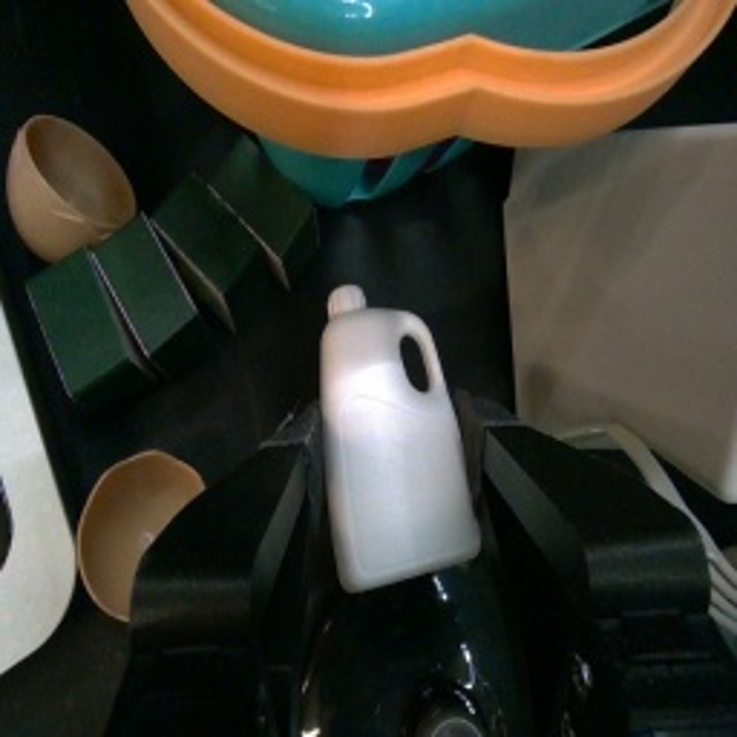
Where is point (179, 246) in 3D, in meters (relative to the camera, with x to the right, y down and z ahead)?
(-0.069, -0.032, 0.162)

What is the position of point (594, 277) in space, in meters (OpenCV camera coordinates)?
(0.080, -0.024, 0.160)

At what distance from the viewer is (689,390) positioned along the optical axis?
0.408 ft

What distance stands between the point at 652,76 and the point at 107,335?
166mm

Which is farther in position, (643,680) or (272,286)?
(272,286)

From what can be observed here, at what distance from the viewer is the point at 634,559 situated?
2.79 inches

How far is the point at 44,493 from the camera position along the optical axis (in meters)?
0.14

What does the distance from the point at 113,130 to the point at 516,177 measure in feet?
0.60

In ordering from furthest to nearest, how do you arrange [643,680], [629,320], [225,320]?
[225,320] > [629,320] > [643,680]

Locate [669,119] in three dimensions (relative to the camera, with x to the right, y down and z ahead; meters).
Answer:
(0.173, -0.108, 0.260)

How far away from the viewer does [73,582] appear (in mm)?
142

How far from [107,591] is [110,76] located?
16.8 centimetres

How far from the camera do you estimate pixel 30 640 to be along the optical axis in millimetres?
136

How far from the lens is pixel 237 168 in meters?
0.17

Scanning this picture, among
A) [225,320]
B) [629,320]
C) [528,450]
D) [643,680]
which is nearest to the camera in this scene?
[643,680]

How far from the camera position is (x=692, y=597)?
7.1 centimetres

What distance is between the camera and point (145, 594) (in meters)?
0.07

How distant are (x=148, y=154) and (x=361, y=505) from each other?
0.16 metres

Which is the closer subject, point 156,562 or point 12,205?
point 156,562

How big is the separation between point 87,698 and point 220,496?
0.12 meters

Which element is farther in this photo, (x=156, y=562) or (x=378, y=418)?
(x=378, y=418)

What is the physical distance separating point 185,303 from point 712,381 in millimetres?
163

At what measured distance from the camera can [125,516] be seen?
0.529ft
